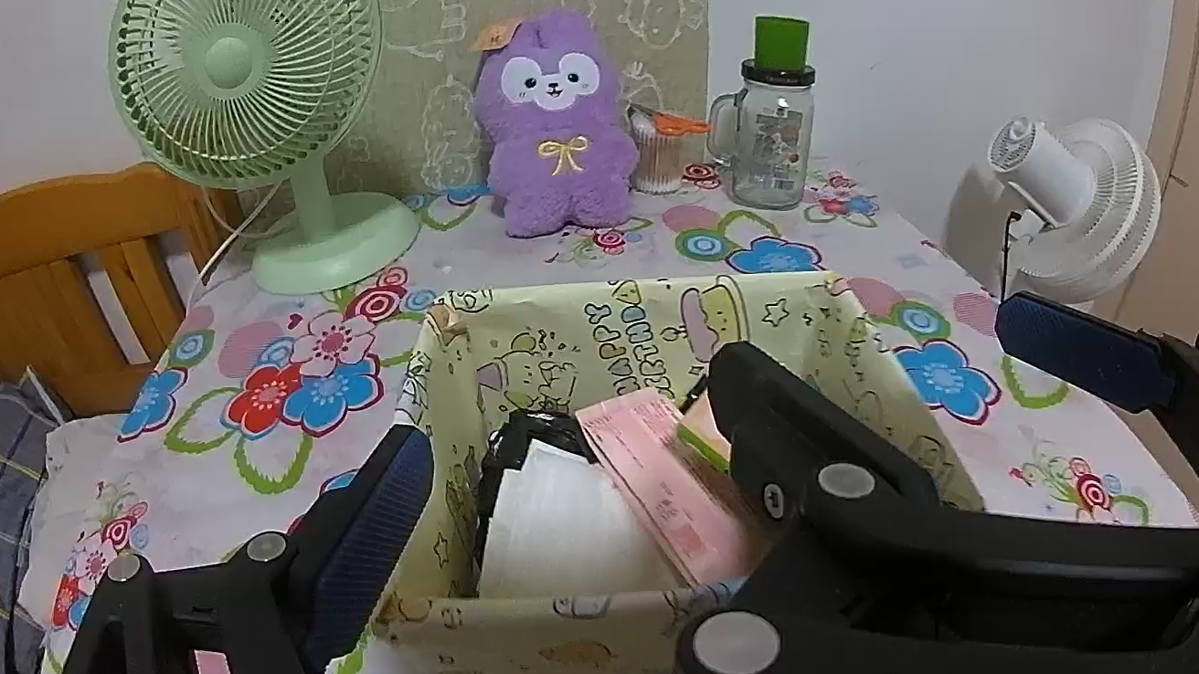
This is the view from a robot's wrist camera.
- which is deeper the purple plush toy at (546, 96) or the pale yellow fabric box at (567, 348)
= purple plush toy
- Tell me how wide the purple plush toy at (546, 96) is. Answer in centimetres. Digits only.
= 11.7
